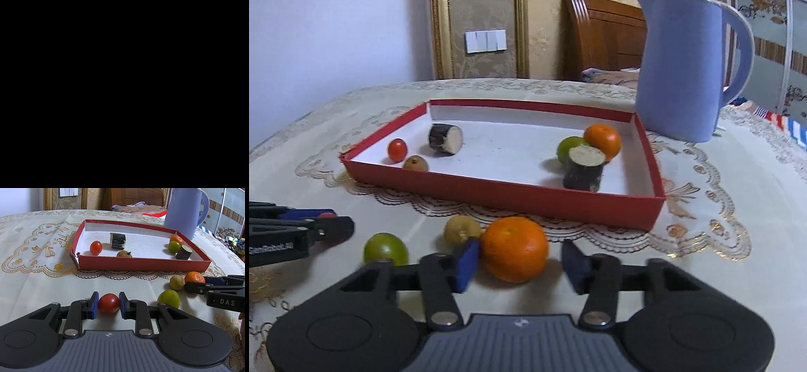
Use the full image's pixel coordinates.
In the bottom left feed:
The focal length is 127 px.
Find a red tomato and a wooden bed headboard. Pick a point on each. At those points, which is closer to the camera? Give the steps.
Red tomato: at (108, 303), depth ≈ 13.1 cm
Wooden bed headboard: at (132, 193), depth ≈ 140.2 cm
Comparison: 13.1 < 140.2
Answer: red tomato
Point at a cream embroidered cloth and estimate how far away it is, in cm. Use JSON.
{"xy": [25, 253], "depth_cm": 24.2}
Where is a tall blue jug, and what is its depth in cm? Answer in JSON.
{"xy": [185, 210], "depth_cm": 40.0}
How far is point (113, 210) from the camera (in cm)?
116.6
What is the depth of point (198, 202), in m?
0.373
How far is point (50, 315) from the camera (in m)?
0.074
